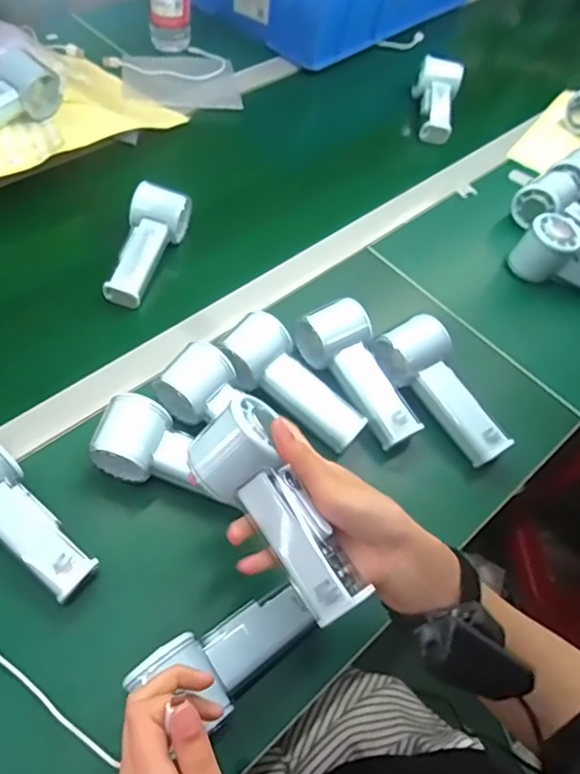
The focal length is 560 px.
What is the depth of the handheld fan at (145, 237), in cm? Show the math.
Endpoints: (168, 189), (128, 308)
Actual size ~ 13.9 cm
Apparent size = sqrt((168 - 128)**2 + (308 - 189)**2) = 126 px
Distance from the camera = focal length * actual size / apparent size = 560 * 13.9 / 126 = 61.8 cm
